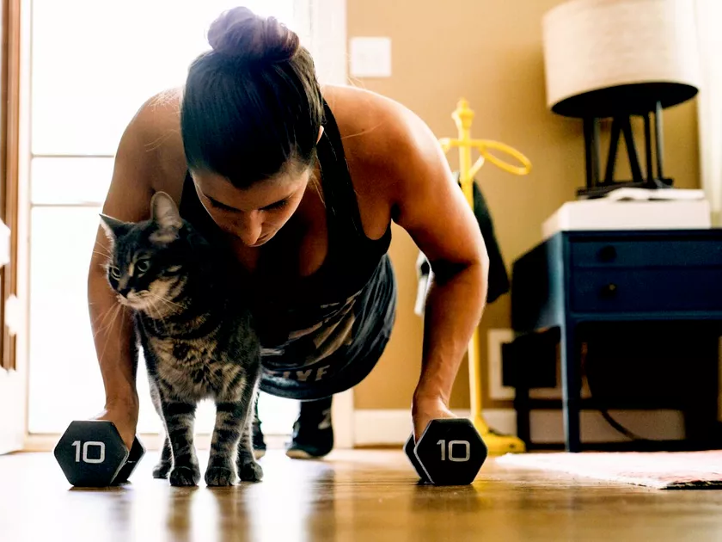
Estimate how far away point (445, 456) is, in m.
1.120
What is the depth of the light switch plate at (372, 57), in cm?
304.5
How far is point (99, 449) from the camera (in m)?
1.139
